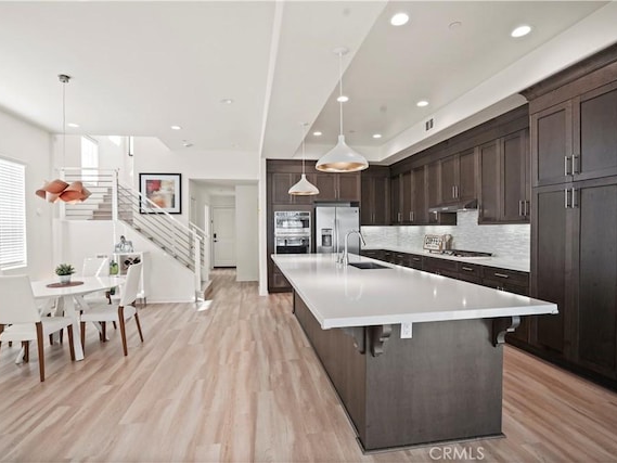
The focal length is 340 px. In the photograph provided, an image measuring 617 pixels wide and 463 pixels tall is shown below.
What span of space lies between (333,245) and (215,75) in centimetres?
401

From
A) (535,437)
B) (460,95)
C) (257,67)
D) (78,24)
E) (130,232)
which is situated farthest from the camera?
(130,232)

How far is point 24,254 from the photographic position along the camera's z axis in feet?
15.5

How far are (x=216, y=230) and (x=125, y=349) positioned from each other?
759 centimetres

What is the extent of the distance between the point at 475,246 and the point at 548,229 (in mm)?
1985

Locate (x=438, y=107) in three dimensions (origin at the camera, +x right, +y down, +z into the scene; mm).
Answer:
(1714, -1633, 4517)

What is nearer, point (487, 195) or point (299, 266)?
point (299, 266)

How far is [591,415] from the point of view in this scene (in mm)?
2256

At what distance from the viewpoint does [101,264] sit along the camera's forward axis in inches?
169

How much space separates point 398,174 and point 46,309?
19.3ft

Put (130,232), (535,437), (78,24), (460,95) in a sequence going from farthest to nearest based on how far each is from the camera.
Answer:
1. (130,232)
2. (460,95)
3. (78,24)
4. (535,437)

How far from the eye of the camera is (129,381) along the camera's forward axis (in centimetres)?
277

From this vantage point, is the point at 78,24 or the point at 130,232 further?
the point at 130,232

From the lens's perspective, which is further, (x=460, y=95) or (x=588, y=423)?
(x=460, y=95)

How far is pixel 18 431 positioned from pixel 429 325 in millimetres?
2588

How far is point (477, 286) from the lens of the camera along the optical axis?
7.48 feet

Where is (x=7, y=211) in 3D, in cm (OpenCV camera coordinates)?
(-402, -26, 441)

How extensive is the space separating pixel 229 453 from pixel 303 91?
290 centimetres

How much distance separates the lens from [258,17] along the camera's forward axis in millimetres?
2435

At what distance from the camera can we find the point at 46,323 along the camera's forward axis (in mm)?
3027

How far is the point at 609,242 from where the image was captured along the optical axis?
2.55 m

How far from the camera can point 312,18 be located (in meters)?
2.06

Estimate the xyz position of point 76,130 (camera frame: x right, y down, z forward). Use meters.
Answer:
(-3.55, -1.54, 5.09)
